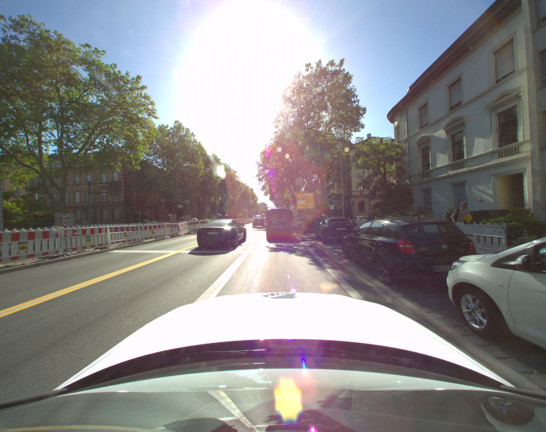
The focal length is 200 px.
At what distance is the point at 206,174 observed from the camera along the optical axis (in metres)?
49.1

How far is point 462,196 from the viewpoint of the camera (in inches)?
591

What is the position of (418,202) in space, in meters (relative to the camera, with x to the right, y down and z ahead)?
(13.50, -1.19, 19.54)

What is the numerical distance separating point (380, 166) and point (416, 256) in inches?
784

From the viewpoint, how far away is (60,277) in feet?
17.5

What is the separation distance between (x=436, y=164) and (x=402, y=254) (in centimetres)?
1789

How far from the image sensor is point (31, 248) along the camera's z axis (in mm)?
15398

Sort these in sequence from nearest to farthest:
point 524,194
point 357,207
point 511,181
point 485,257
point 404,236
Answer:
point 485,257 → point 404,236 → point 524,194 → point 511,181 → point 357,207

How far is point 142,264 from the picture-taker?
6638 mm

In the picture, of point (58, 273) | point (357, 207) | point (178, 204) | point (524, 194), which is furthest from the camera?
point (178, 204)

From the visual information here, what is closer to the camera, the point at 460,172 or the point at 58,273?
the point at 58,273

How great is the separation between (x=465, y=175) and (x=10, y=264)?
2422cm

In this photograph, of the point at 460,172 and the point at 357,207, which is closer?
the point at 460,172

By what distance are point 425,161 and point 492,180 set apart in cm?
674

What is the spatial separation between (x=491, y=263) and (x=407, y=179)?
2180 centimetres

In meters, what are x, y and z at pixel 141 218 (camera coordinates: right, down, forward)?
(-26.89, 0.78, 40.43)

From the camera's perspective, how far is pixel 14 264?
7072mm

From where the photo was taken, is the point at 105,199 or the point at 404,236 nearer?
the point at 404,236

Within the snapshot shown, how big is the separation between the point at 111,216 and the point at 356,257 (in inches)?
1911

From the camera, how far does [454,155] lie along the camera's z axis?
51.1 feet

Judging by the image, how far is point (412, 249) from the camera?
153 inches

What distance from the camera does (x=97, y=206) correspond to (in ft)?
131

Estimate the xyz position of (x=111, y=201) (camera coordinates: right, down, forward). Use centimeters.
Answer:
(-3224, -251, 3989)
